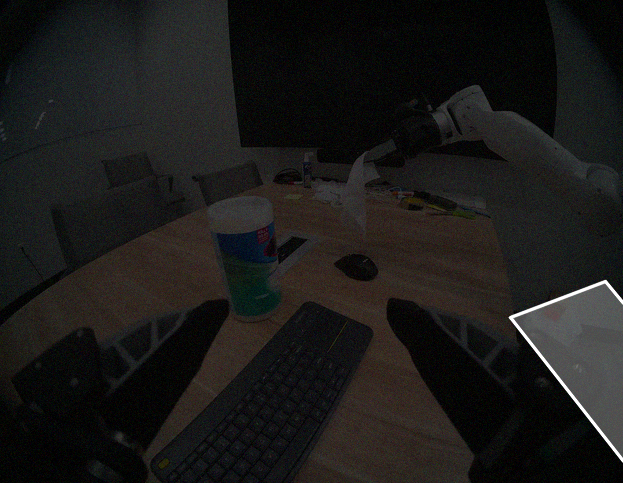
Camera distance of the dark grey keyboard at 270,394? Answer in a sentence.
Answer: The camera depth at the dark grey keyboard at 270,394 is 29.2 centimetres.
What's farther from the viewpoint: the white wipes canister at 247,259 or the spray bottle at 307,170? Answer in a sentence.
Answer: Checking the white wipes canister at 247,259 against the spray bottle at 307,170, the farther from the camera turns out to be the spray bottle.
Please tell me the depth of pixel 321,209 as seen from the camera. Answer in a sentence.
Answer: The distance from the camera to pixel 321,209 is 98.9 centimetres.
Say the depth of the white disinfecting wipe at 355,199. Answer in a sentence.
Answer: The camera sees the white disinfecting wipe at 355,199 at a depth of 49.0 centimetres.
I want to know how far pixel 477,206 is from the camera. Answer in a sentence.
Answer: The depth of pixel 477,206 is 95.9 centimetres.
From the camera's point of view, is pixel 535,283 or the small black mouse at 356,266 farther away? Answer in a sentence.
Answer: Measured from the camera, the farther of the small black mouse at 356,266 and pixel 535,283 is pixel 535,283.
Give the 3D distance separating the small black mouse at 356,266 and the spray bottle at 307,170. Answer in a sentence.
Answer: The segment joining the small black mouse at 356,266 and the spray bottle at 307,170 has a length of 87.5 centimetres.
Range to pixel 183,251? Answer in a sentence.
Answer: The z-distance from the camera to pixel 183,251 is 69.0 centimetres.
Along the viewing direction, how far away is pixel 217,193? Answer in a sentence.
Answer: The camera sees pixel 217,193 at a depth of 117.6 centimetres.
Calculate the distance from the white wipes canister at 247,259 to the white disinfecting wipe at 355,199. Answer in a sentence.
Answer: A string stretched from the white wipes canister at 247,259 to the white disinfecting wipe at 355,199 would measure 25.5 centimetres.
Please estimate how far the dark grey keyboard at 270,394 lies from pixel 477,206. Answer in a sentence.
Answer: The segment joining the dark grey keyboard at 270,394 and pixel 477,206 has a length of 108.2 centimetres.
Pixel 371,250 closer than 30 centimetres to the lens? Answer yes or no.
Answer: no
